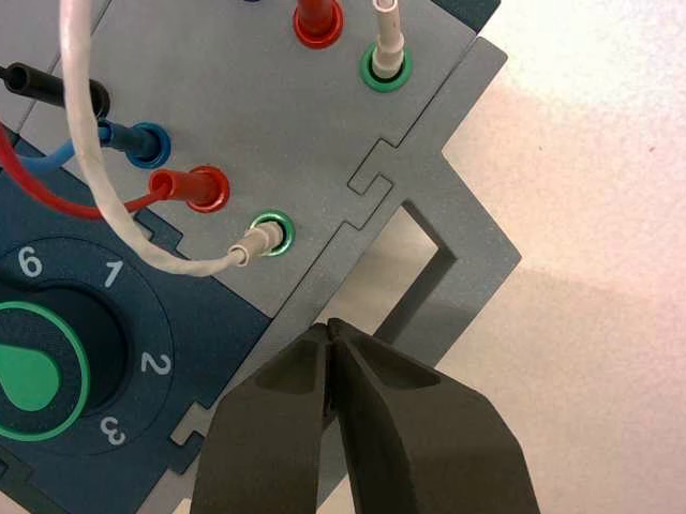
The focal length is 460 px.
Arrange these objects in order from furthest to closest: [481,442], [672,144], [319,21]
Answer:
[672,144], [319,21], [481,442]

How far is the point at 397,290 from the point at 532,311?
6.3 centimetres

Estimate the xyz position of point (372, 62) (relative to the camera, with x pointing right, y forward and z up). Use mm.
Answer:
(7, 118, 50)

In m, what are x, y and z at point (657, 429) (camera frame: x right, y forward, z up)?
(0.146, 0.226, -0.081)

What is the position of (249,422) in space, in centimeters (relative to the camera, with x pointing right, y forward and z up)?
(-1.5, 7.3, -2.7)

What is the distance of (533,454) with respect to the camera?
0.758 ft

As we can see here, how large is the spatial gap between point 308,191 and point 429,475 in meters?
0.083

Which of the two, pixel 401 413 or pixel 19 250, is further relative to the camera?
pixel 19 250

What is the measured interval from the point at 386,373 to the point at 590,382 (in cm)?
16.9

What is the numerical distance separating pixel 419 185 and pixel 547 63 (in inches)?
4.78

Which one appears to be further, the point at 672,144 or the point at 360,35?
the point at 672,144

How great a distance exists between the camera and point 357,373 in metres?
0.103

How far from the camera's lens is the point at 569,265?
218 mm

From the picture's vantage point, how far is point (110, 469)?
0.478ft

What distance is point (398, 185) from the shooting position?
0.130 m

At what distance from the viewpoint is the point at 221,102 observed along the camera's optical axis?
0.129 m

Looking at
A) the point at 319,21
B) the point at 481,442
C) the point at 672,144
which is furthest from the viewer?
the point at 672,144

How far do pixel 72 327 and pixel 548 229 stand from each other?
0.196 m

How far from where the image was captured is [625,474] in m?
0.230

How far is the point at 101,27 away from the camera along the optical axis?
0.127 m

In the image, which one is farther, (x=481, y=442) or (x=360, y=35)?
(x=360, y=35)

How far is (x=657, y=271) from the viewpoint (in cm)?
21.7

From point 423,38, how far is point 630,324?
0.171 m
